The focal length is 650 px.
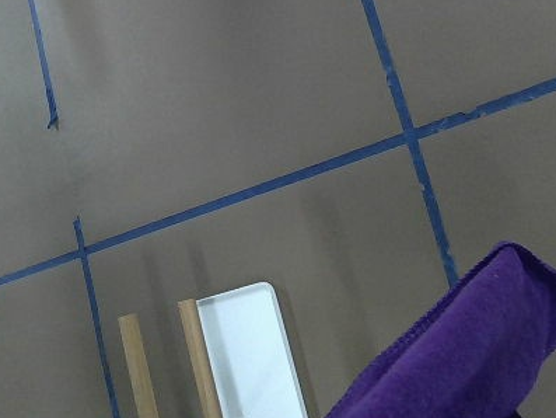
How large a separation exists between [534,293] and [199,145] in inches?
18.65

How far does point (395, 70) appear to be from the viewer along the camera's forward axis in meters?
0.56

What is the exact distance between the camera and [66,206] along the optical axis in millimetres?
759

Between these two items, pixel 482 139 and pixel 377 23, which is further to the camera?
pixel 377 23

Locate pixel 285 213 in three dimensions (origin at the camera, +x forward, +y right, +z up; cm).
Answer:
(61.6, 0.7, -0.5)

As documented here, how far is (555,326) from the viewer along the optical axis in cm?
24.4

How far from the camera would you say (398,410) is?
0.600ft

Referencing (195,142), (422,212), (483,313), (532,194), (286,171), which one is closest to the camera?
(483,313)

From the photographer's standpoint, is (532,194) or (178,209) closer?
(532,194)

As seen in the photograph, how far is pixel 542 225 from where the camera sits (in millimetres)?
505

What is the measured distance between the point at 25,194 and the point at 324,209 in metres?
0.40

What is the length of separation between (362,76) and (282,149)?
10.3cm

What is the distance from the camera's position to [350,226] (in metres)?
0.58

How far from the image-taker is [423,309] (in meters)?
0.55

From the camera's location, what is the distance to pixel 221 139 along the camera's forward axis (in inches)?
25.62

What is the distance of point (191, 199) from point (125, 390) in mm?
227

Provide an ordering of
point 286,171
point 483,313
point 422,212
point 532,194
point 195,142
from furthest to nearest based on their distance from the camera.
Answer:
point 195,142, point 286,171, point 422,212, point 532,194, point 483,313

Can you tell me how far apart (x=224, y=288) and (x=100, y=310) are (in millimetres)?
173

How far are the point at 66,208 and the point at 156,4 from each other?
25.7 centimetres

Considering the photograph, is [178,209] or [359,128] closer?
[359,128]

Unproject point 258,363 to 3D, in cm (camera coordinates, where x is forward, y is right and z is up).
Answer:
(63.0, -1.9, -14.9)

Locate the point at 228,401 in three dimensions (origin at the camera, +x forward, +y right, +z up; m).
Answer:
(0.647, -0.048, -0.190)

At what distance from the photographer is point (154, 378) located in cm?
69.7
